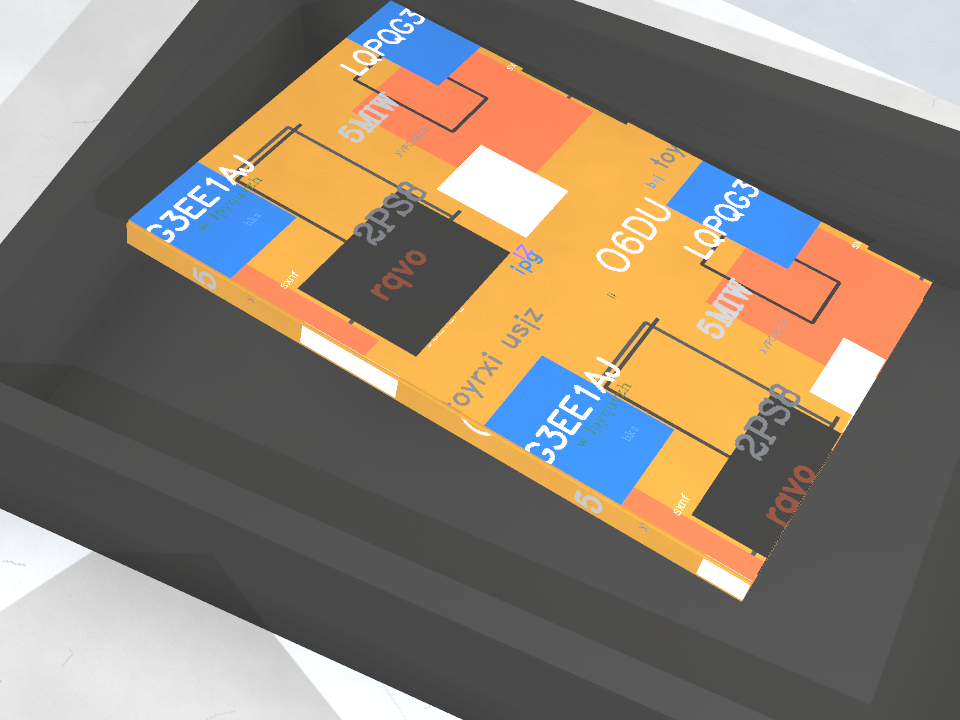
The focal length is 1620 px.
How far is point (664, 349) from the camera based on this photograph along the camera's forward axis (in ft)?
1.780

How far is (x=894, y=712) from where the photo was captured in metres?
0.551

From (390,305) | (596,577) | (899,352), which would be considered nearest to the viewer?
(390,305)

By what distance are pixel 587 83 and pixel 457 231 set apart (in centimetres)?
12.3

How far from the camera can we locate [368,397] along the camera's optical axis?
2.029 ft

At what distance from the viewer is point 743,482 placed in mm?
511

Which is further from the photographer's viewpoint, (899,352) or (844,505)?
(899,352)

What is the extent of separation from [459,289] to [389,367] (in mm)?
44

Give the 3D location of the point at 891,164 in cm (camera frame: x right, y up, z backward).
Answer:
(15.6, 7.4, -61.4)

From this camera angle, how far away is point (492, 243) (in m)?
0.562

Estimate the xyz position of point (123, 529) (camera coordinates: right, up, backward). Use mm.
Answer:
(-121, -58, -553)

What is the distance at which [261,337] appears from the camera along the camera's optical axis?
0.633 m

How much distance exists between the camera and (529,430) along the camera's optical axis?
20.11 inches

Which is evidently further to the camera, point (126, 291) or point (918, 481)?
point (126, 291)

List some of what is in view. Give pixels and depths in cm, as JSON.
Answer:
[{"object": "book", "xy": [546, 286], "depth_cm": 55.3}]

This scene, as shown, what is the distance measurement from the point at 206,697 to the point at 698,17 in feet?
1.252

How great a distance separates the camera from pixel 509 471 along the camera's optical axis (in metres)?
0.601

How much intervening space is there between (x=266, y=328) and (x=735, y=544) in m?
0.225
